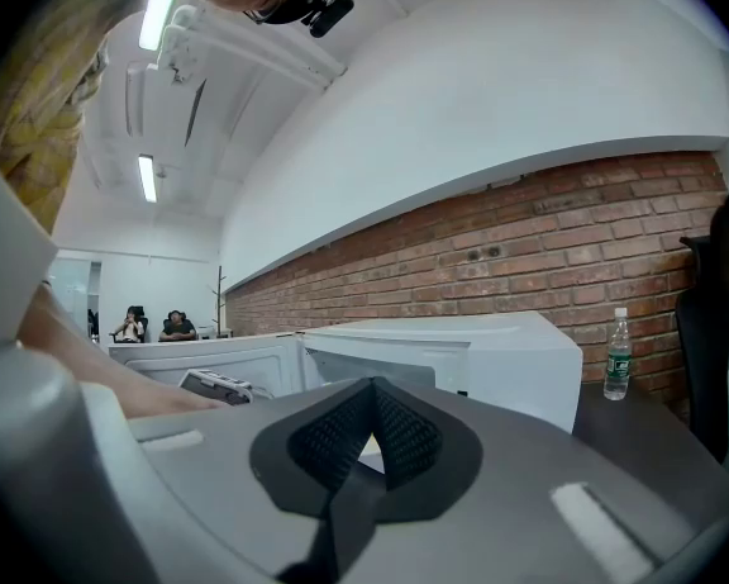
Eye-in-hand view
what depth is pixel (452, 368) at
Give it in centimetres. Round it.
about 18cm

depth from camera for pixel (410, 412)
Give it in centimetres. Round it.
about 7cm

Find the depth of pixel (472, 210). Give it in centimetres. Round it.
about 57cm

does the camera sit more than 70cm from pixel (280, 303)
Yes or no?
yes

I'd like the distance from the camera to pixel (539, 374). Give it in centimetres. Round it.
about 11cm

Depth estimate for pixel (462, 269), please. Give it in centimetres. Round it.
about 60cm

From where this photo was taken, how far away is pixel (528, 397) (centimetres)? Round it.
about 11cm

